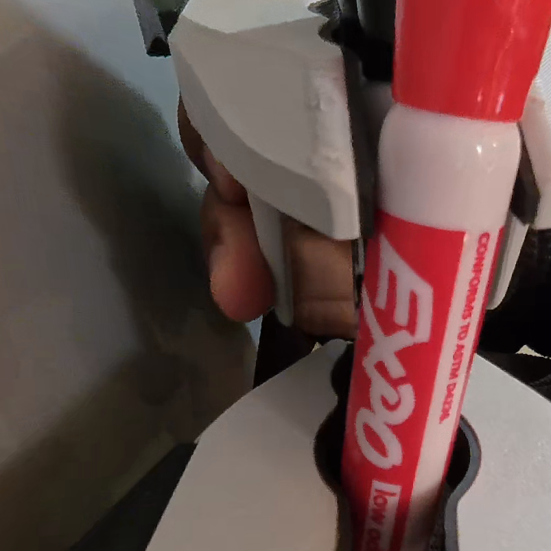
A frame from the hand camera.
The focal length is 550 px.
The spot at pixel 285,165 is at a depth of 0.073 m.
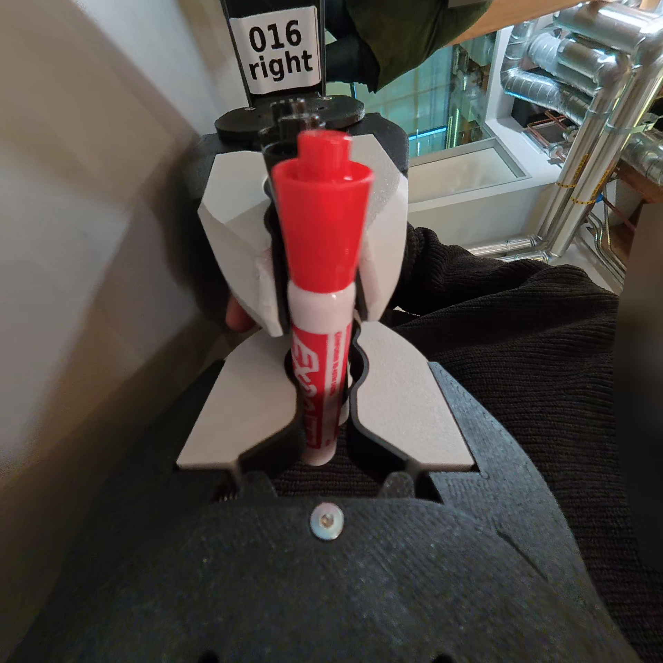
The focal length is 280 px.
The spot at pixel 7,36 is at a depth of 0.074 m.
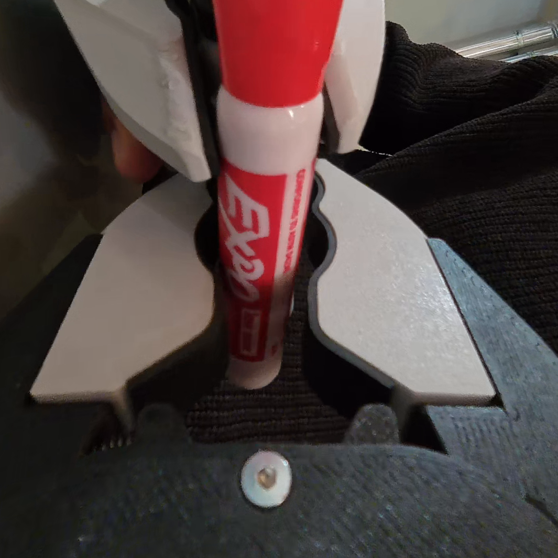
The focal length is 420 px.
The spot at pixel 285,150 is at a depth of 0.062 m.
